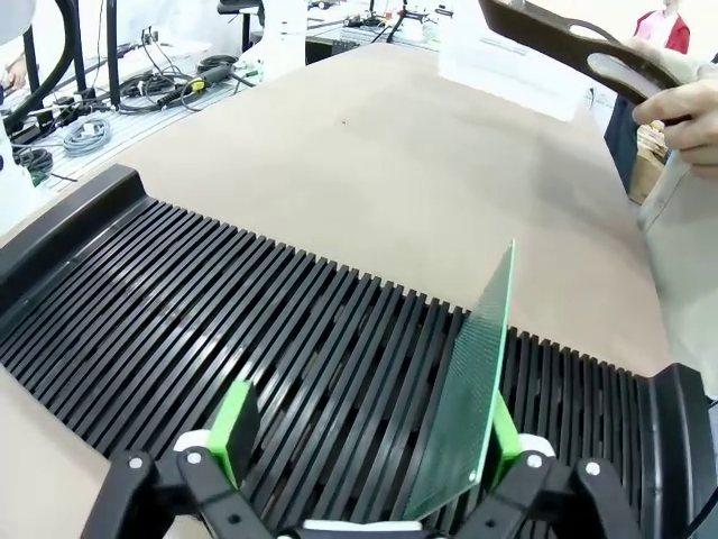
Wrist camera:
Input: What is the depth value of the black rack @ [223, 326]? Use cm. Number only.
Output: 21.7
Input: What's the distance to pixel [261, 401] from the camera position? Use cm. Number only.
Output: 18.9
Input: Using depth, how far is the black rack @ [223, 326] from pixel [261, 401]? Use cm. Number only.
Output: 5.3
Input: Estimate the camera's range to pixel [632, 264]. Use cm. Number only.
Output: 36.7
